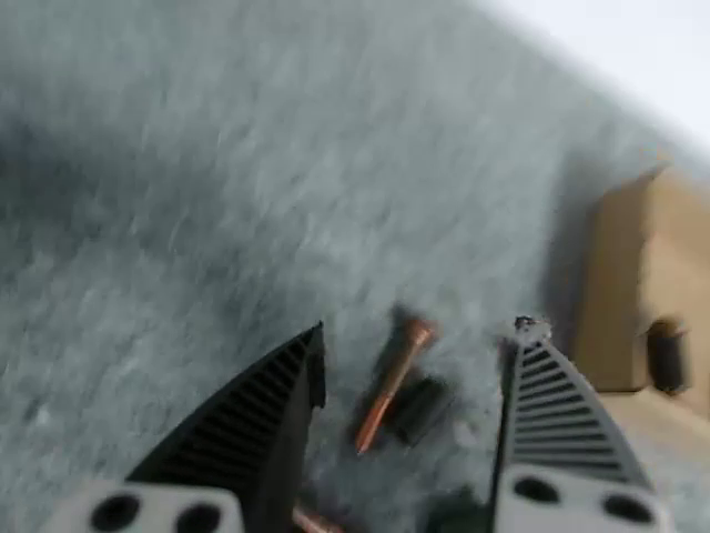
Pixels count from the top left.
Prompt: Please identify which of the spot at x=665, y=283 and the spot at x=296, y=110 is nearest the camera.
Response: The spot at x=296, y=110

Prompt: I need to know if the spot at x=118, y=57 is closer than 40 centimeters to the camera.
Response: Yes

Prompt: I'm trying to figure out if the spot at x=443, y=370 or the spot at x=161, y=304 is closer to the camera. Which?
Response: The spot at x=161, y=304

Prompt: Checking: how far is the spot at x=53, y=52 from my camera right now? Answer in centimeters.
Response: 24.4 centimeters

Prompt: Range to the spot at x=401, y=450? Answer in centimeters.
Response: 24.2 centimeters

